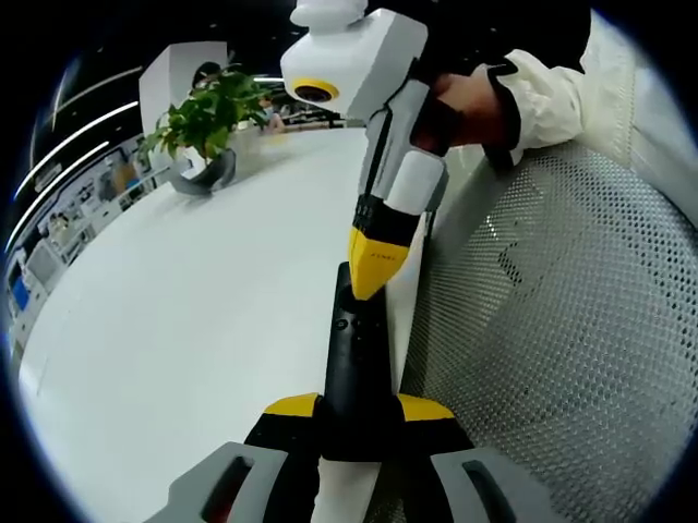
<question>The surface at (203, 339) — depth, in cm? A rough figure will do. Reply in plain English.</question>
<answer>About 15 centimetres.</answer>
<question>How far is the surface at (360, 290) from where the picture was taken, in cm? A rough figure will do. Reply in plain English.</question>
<answer>I'd say 14 centimetres.</answer>
<question>please estimate depth for the surface at (354, 184)
I need it in cm. A rough figure will do. Reply in plain English.</question>
<answer>About 38 centimetres from the camera.</answer>
<question>Measure the surface at (203, 339) to the surface at (420, 113), straight line. I need it in cm. A rough figure will do. Reply in plain English.</question>
<answer>Looks like 22 centimetres.</answer>
<question>Next: the surface at (168, 255) or the surface at (420, 113), which is closer to the camera? Reply in plain English.</question>
<answer>It looks like the surface at (420, 113) is nearer.</answer>
<question>Work out how much farther the surface at (319, 254) lies from the camera than the surface at (289, 389) does. I need it in cm. A rough figure will do. Reply in plain English.</question>
<answer>By about 10 centimetres.</answer>
